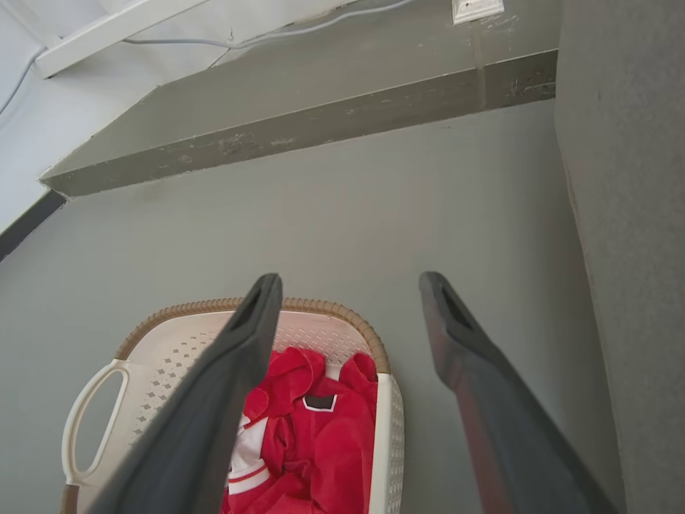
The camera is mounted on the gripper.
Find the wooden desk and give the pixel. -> Not in this picture
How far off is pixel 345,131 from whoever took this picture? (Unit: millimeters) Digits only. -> 571
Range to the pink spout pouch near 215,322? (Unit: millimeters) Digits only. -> No pink spout pouch in this image
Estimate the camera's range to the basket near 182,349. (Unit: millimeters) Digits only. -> 347
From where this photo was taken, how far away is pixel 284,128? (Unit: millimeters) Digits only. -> 586
